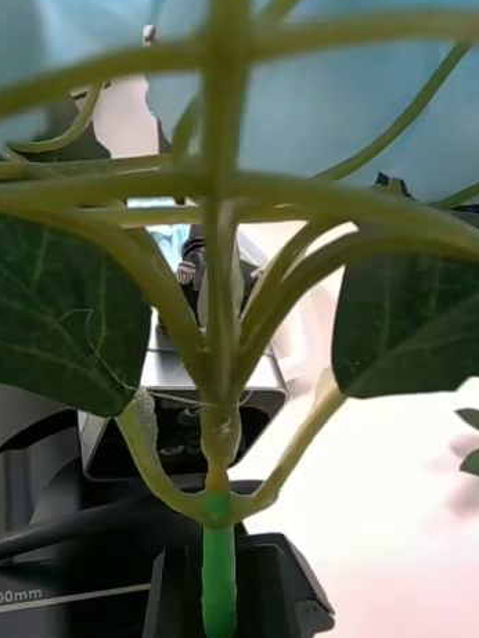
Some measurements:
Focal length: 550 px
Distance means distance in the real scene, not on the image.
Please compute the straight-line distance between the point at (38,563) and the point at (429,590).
0.370 metres.

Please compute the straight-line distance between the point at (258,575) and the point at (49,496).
0.074 metres.

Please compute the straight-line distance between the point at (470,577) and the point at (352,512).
0.098 metres.

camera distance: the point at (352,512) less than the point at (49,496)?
Nope.

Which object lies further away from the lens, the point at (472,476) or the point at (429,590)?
The point at (472,476).

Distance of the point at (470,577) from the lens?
0.419 metres.

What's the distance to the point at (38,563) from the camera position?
0.131 metres.

